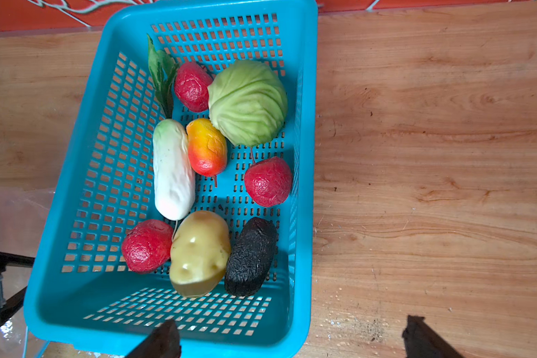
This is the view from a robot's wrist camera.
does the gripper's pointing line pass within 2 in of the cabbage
nope
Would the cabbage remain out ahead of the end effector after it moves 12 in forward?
nope
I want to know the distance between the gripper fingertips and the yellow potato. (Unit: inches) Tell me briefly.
7.5 in in a straight line.
